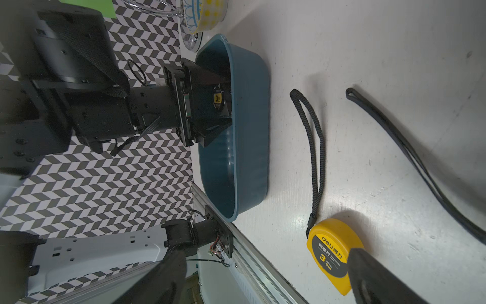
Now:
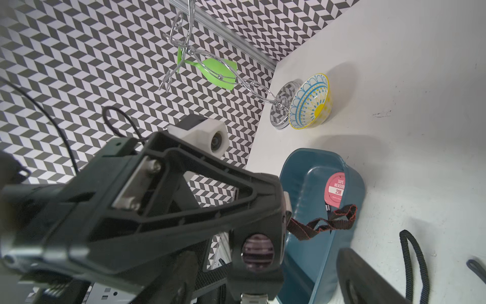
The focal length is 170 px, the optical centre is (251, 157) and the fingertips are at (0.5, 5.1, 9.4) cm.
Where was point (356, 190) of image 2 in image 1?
[250, 72]
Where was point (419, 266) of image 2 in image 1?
[313, 122]
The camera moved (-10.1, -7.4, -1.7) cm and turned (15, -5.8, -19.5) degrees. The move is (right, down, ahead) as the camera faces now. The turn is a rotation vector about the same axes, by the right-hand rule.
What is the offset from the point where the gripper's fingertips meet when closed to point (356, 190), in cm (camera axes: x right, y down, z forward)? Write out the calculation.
Match in image 1: (250, 72)
Lens distortion: small
Without the rotation = (250, 72) rotated by (-15, 5.8, 19.5) degrees = (286, 128)
Parallax in x = 286 - 356 = -70 px
Pixels from centre = 286 - 251 = 35 px
Depth = (focal length * move right - pixels from centre * move ahead) / parallax = (170 * (-10.1) - 35 * (-1.7)) / (-70) = (-1717 - (-59.5)) / (-70) = -1657.5 / (-70) = 23.7 cm
Right of the camera: about 14.5 cm
Down from the camera: about 4.3 cm
Offset = (right, down, depth) - fingertips = (14.5, 4.3, 23.7) - (0.5, 5.1, 9.4) = (14.0, -0.8, 14.3) cm
Would the fingertips close on that exact spot? no
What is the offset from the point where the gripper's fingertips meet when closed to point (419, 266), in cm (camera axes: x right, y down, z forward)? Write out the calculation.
Match in image 1: (313, 122)
Lens distortion: small
Without the rotation = (313, 122) rotated by (-15, 5.8, 19.5) degrees = (334, 192)
Parallax in x = 334 - 419 = -85 px
Pixels from centre = 334 - 251 = 83 px
Depth = (focal length * move right - pixels from centre * move ahead) / parallax = (170 * (-10.1) - 83 * (-1.7)) / (-85) = (-1717 - (-141.1)) / (-85) = -1575.9 / (-85) = 18.5 cm
Right of the camera: about 18.3 cm
Down from the camera: about 11.1 cm
Offset = (right, down, depth) - fingertips = (18.3, 11.1, 18.5) - (0.5, 5.1, 9.4) = (17.8, 6.0, 9.1) cm
Would the fingertips close on that exact spot? no
